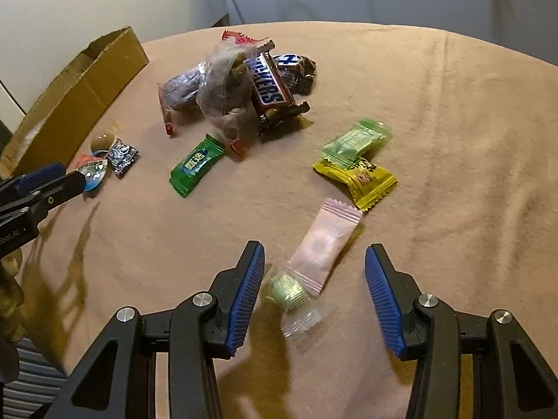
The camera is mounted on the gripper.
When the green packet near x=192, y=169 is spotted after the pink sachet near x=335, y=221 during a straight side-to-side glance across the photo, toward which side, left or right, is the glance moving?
left
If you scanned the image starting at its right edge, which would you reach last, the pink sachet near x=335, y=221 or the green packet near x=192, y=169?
the green packet
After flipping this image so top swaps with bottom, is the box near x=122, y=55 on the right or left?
left
